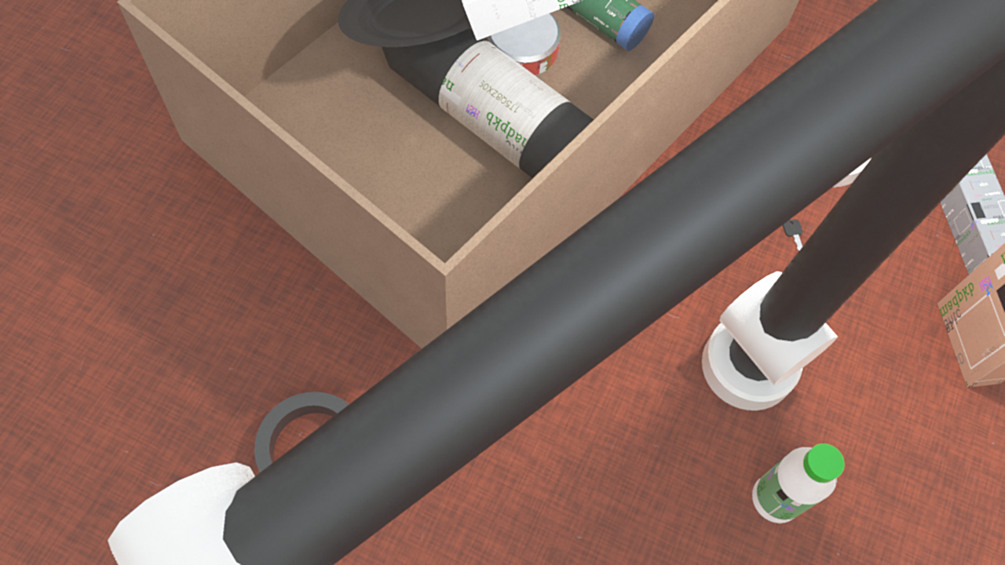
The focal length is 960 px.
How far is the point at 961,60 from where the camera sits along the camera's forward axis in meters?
0.402

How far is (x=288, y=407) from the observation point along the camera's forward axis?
902 millimetres

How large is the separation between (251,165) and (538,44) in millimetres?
359

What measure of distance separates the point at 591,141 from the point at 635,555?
1.246 feet

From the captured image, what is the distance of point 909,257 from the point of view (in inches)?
40.39

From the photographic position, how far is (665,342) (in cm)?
97.2

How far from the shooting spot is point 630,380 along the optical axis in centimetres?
95.3

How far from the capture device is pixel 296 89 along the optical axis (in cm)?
108.3

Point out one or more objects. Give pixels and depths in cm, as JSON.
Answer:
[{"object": "bottle", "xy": [491, 97], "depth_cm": 99.0}]

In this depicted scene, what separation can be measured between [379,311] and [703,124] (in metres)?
0.428

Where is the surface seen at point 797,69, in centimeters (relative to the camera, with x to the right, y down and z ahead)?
(12.8, -9.3, 41.6)

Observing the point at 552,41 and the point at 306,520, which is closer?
the point at 306,520

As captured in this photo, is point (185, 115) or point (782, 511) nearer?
point (782, 511)

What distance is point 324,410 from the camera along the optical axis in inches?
35.95

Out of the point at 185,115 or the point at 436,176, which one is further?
the point at 436,176

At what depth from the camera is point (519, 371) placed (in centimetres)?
40.7

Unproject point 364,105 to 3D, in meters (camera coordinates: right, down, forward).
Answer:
(-0.155, -0.200, 1.077)

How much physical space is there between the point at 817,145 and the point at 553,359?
5.62 inches
